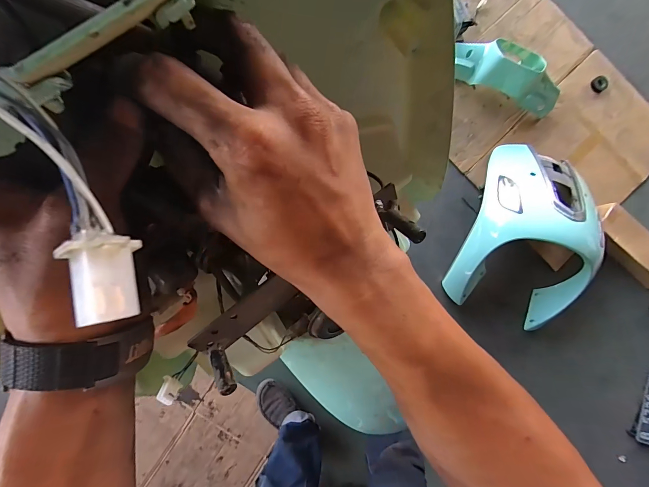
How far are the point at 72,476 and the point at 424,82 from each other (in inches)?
14.35

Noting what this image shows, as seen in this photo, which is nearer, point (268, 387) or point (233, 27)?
point (233, 27)

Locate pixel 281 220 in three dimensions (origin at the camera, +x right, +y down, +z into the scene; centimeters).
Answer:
(-1.8, -1.0, 13.2)

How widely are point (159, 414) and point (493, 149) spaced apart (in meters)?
1.490

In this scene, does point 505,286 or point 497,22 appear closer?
point 505,286

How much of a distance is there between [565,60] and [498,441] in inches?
60.76

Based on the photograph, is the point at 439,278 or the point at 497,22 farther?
the point at 497,22

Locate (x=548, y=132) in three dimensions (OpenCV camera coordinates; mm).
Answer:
(968, -482, 1352)

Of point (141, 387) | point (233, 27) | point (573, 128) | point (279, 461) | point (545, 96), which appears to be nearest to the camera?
point (233, 27)

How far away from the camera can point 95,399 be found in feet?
0.508

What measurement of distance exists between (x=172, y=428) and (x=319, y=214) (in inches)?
46.63

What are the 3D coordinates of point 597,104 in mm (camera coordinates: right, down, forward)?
(1073, -546, 1229)

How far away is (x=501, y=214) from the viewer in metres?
1.021

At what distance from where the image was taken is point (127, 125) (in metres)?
0.152

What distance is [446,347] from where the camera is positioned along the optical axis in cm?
16.9

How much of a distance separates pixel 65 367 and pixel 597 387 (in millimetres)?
1612

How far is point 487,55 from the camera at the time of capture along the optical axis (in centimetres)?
106.3

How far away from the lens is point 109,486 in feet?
0.552

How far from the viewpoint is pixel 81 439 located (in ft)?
0.495

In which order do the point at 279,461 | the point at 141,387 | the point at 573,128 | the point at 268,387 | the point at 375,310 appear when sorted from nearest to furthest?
1. the point at 375,310
2. the point at 141,387
3. the point at 279,461
4. the point at 268,387
5. the point at 573,128

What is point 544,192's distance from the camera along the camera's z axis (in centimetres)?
97.9

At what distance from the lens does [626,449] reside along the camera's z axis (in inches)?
44.57

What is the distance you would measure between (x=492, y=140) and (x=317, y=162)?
4.269ft
